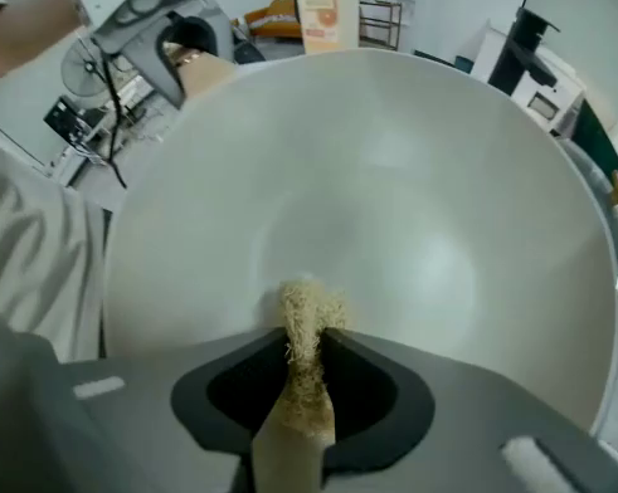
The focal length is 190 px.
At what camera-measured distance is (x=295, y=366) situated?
10.3 centimetres

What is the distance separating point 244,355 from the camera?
75mm

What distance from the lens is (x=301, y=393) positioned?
10.2 centimetres

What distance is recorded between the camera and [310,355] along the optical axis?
0.336 feet

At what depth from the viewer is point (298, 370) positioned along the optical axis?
0.337ft
